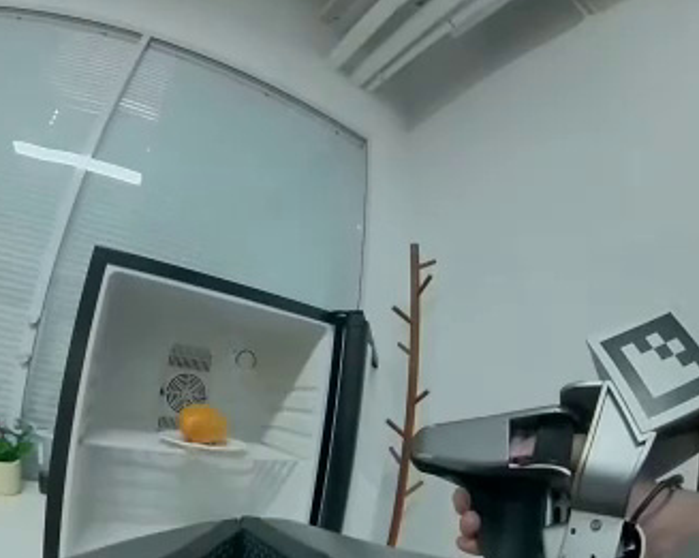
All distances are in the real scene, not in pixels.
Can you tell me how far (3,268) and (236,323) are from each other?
691 mm

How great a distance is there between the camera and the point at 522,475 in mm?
155

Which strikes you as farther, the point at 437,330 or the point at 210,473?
the point at 437,330

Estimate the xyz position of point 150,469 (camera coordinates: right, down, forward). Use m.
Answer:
(-0.354, 0.349, 0.446)

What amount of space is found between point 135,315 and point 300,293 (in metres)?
0.675

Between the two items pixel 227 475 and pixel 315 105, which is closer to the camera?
pixel 227 475

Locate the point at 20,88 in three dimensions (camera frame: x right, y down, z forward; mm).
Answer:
(-978, -723, 670)

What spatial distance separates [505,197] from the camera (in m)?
1.312

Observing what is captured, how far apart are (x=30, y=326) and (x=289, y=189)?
100.2cm

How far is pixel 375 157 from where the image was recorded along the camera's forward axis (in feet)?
5.404

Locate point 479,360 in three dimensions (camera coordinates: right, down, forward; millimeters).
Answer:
(464, 264, 1134)

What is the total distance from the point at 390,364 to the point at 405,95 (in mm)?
1671

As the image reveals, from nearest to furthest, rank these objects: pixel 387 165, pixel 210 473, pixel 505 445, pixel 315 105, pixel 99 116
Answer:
pixel 505 445, pixel 210 473, pixel 99 116, pixel 315 105, pixel 387 165

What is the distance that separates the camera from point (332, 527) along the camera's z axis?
41.9cm

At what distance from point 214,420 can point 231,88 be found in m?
1.312

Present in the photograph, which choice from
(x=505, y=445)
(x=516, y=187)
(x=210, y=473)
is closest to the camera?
(x=505, y=445)

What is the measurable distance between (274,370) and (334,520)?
1.037 feet

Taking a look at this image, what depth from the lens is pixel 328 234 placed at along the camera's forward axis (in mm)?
1320

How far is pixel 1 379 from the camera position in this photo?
0.464m

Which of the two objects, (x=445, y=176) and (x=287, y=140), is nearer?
(x=287, y=140)

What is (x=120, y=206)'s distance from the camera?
809mm

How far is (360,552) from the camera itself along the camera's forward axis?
7.2cm

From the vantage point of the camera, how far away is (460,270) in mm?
1336
